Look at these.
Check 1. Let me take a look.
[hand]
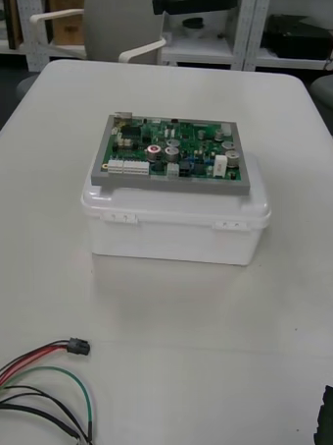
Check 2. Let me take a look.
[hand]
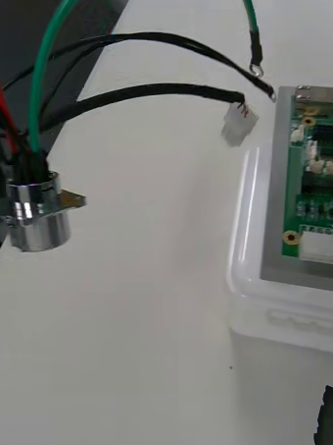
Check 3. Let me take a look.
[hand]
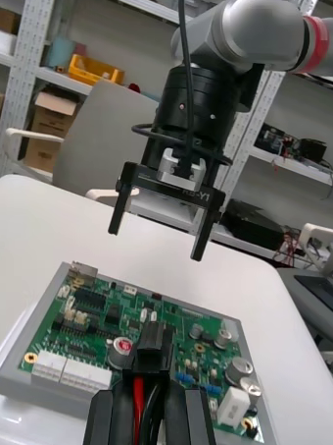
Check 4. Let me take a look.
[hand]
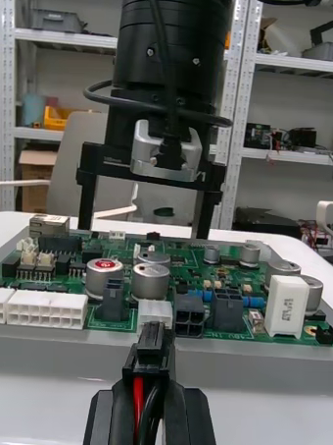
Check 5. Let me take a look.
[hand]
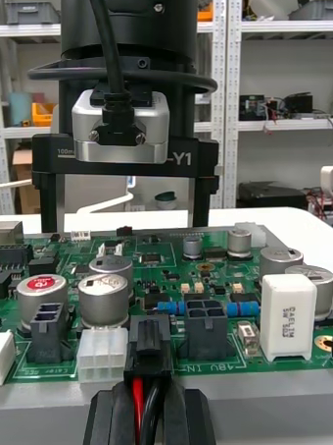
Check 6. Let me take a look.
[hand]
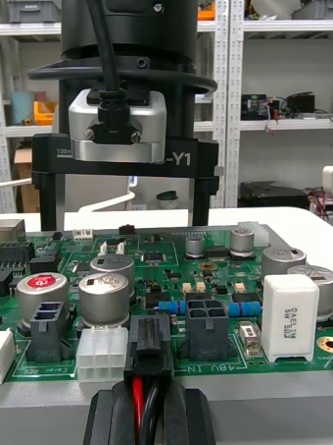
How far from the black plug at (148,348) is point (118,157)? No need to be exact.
~9cm
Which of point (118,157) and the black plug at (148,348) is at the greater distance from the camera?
Point (118,157)
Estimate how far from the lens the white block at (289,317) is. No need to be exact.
~12cm
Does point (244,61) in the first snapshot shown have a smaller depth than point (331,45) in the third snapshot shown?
No
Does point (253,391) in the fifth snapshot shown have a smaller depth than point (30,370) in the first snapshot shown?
Yes
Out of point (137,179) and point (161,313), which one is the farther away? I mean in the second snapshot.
Point (137,179)
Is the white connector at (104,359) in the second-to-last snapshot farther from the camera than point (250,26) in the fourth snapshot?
No
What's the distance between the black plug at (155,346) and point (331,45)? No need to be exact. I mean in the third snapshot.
~46cm
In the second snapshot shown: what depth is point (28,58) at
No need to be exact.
~177cm
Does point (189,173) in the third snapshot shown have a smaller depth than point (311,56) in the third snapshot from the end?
Yes
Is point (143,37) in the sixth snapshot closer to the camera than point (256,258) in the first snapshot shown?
Yes
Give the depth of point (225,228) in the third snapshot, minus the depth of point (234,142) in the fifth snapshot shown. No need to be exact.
45cm
